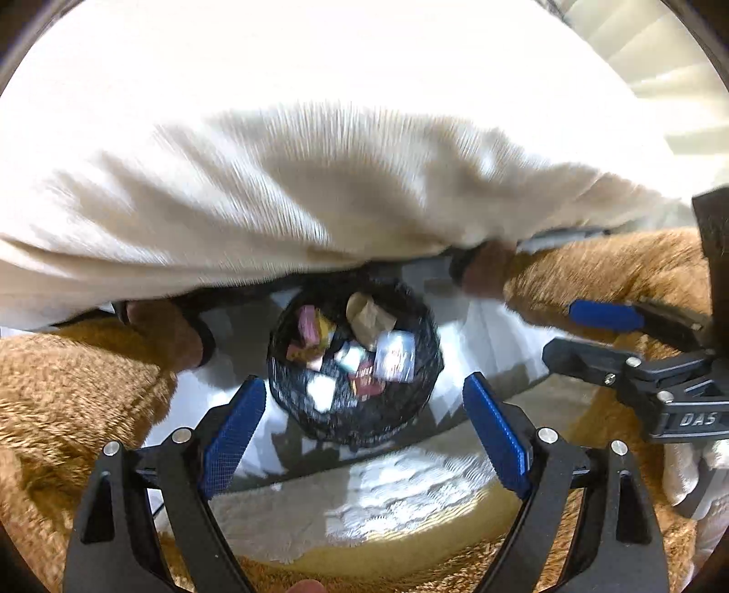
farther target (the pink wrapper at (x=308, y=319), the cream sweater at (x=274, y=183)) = pink wrapper
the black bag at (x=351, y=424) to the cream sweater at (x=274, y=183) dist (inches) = 16.3
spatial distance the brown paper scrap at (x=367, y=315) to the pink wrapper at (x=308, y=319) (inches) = 3.8
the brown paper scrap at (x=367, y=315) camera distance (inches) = 18.4
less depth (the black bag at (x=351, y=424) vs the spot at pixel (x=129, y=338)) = spot at pixel (x=129, y=338)
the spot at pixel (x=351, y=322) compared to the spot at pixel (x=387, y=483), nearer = spot at pixel (x=387, y=483)
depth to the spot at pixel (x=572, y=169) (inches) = 5.3
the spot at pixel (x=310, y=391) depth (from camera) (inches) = 18.1
